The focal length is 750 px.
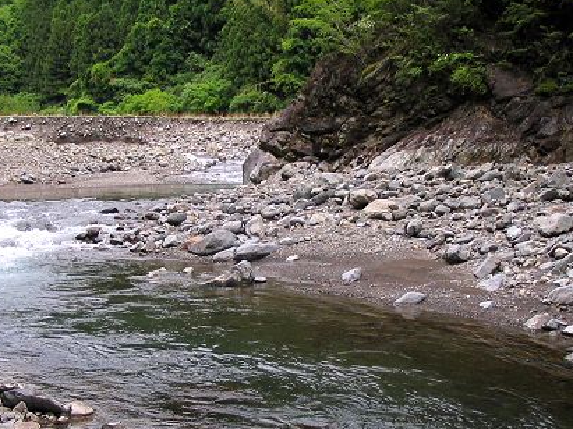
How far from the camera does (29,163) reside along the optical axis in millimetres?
40232

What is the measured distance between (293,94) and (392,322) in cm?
4504

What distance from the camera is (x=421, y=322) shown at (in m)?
11.9

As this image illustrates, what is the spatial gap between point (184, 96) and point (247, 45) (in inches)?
274

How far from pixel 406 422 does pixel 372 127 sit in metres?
18.8

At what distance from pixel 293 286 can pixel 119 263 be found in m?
4.58

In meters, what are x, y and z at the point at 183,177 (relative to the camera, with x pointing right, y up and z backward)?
(-5.22, 1.87, -37.78)

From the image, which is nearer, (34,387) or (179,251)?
(34,387)

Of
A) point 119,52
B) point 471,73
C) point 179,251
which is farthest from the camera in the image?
point 119,52

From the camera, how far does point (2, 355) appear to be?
9986mm

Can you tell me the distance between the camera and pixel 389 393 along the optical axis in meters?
8.92

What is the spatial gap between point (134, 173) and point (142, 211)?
1642 cm

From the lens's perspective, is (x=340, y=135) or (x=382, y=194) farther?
(x=340, y=135)

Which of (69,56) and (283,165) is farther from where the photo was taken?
(69,56)

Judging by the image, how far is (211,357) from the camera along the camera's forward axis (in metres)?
10.2

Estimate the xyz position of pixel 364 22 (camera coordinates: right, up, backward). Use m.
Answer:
(2.72, 6.73, -26.85)

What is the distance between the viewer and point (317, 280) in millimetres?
14602

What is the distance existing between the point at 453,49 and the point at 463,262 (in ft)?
36.7

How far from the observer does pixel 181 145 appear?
4954 cm

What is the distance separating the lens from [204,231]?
61.1 feet

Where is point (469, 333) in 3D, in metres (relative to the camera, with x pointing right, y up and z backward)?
(2.67, -1.76, -11.27)

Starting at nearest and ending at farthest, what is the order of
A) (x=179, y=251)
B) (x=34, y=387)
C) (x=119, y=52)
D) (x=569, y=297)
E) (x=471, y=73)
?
(x=34, y=387), (x=569, y=297), (x=179, y=251), (x=471, y=73), (x=119, y=52)

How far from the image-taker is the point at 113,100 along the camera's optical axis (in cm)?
7119
